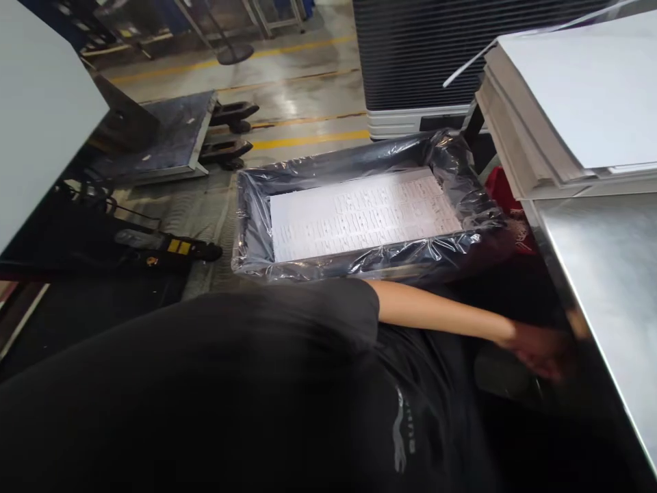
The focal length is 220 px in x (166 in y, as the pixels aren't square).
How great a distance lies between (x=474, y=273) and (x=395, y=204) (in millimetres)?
301

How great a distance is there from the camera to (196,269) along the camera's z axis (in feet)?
4.588

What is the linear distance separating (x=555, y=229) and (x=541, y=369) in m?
0.310

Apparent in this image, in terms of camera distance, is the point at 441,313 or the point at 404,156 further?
the point at 404,156

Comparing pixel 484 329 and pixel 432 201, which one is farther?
pixel 432 201

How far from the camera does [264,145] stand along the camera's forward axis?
1.447 metres

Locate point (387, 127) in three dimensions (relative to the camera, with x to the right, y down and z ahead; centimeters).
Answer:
(23.3, -61.5, 82.7)

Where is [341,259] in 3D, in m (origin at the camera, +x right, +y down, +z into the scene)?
(0.027, 0.033, 0.426)

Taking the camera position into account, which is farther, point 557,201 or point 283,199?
point 283,199

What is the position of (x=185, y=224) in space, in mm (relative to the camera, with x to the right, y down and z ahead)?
(-904, -188, 1531)

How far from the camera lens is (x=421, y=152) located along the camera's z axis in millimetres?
519

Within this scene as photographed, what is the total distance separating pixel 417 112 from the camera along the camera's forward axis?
0.758 m

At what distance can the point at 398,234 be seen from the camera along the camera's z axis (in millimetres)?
527

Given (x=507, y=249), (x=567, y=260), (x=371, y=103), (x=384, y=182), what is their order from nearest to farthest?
(x=567, y=260) → (x=507, y=249) → (x=384, y=182) → (x=371, y=103)

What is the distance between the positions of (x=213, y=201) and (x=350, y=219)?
1.274 metres

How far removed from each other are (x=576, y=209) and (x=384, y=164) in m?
0.394

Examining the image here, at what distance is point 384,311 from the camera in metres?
0.295

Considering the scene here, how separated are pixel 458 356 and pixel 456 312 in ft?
0.650

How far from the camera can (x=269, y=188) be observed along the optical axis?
66.8cm

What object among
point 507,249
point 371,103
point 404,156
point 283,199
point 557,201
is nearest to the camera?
point 557,201

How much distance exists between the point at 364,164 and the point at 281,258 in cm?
37.7

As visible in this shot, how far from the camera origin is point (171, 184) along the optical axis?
66.78 inches

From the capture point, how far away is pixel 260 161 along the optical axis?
1.590 meters
